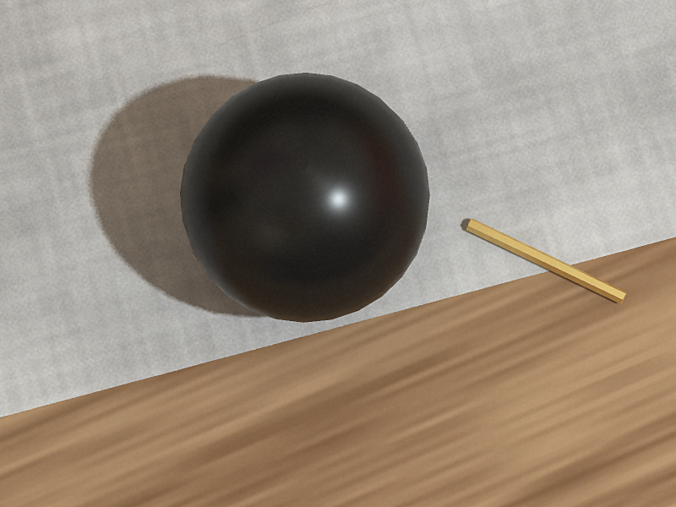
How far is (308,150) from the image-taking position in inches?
21.21

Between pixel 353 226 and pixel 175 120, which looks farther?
pixel 175 120

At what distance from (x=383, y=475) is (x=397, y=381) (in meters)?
0.027

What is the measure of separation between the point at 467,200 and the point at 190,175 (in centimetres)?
8.9

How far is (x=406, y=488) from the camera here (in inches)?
23.04

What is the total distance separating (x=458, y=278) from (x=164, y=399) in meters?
0.089

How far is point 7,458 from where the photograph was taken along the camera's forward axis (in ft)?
1.929

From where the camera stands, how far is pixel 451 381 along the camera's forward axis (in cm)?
59.2

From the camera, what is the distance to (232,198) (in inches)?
21.35

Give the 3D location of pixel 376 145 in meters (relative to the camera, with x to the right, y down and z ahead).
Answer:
(0.010, -0.028, 0.546)

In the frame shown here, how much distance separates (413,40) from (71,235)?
4.46 inches

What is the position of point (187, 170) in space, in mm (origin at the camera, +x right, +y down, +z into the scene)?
(-40, -22, 560)

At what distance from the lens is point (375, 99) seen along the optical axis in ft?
1.839

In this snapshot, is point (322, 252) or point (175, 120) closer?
point (322, 252)

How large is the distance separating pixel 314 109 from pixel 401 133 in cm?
2.6

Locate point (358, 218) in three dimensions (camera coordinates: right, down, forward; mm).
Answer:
(5, -9, 541)

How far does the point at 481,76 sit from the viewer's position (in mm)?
613

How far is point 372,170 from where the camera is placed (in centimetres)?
54.3

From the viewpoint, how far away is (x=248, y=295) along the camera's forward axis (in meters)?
0.555

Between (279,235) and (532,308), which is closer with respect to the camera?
(279,235)
